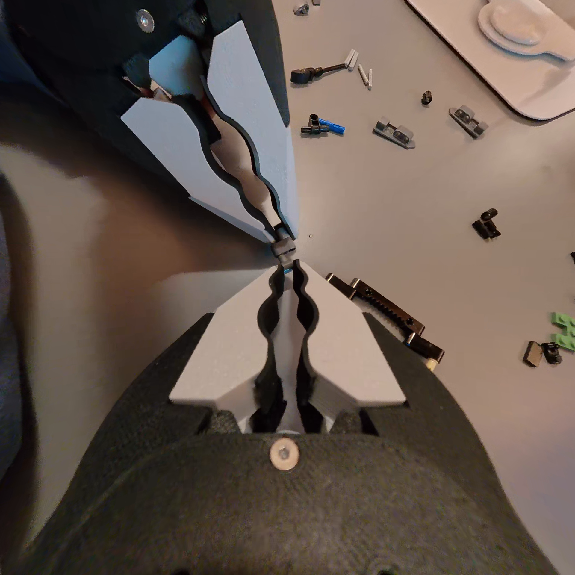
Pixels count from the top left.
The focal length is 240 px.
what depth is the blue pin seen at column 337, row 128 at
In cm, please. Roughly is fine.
20
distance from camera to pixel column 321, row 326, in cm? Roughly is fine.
9
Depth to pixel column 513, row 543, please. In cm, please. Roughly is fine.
4
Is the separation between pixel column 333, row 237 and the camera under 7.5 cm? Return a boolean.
false
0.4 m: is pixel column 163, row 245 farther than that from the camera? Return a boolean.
false
